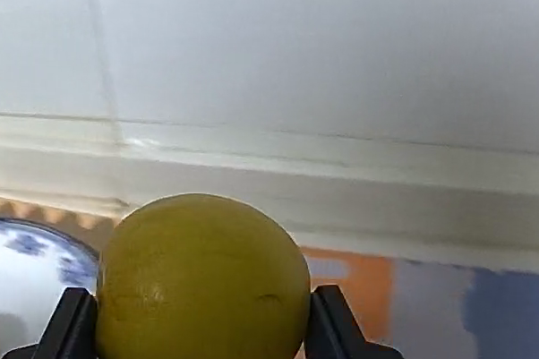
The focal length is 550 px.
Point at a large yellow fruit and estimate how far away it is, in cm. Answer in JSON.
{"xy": [204, 287], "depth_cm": 9.9}
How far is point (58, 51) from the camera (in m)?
0.36
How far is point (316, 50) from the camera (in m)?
0.30
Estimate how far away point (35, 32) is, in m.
0.35
